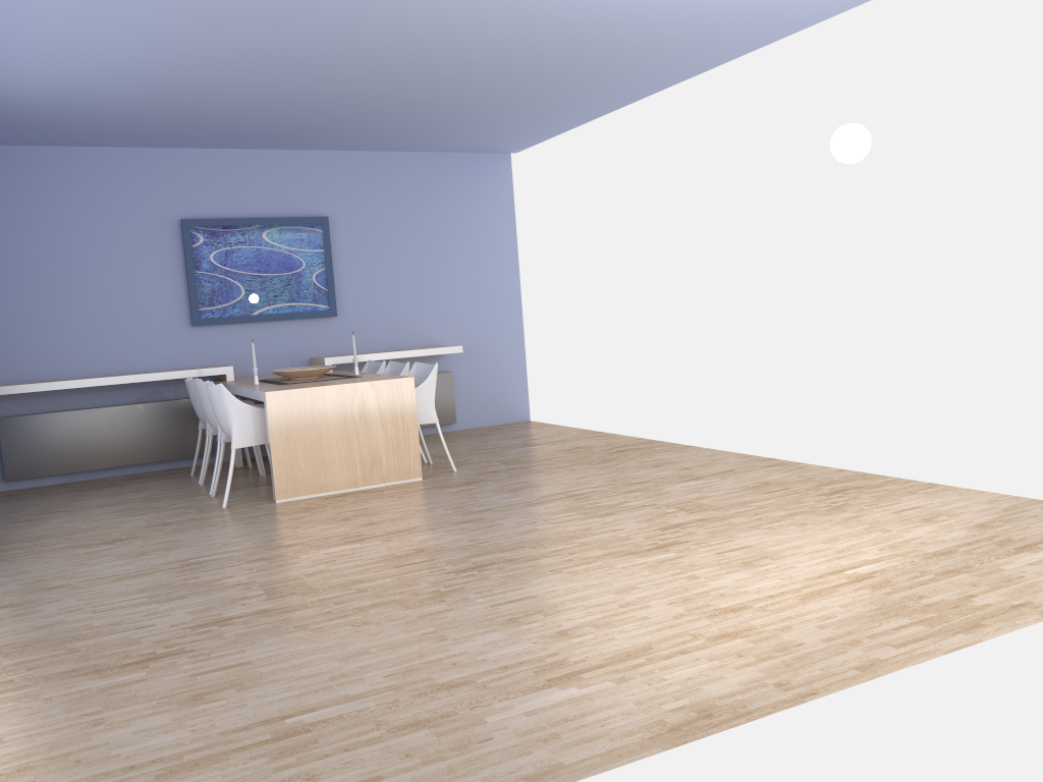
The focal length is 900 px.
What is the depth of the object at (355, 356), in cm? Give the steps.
Opposite edges: (352, 330), (357, 375)
Real span ≈ 34.9 cm
Span in the image = sqrt((357 - 352)^2 + (375 - 330)^2) = 45 px
Depth = focal length * real span / span in the image = 900 * 34.9 / 45 = 698.0 cm
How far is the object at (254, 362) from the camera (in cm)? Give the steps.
Opposite edges: (253, 340), (256, 384)
Real span ≈ 32.8 cm
Span in the image = sqrt((256 - 253)^2 + (384 - 340)^2) = 44 px
Depth = focal length * real span / span in the image = 900 * 32.8 / 44 = 670.9 cm
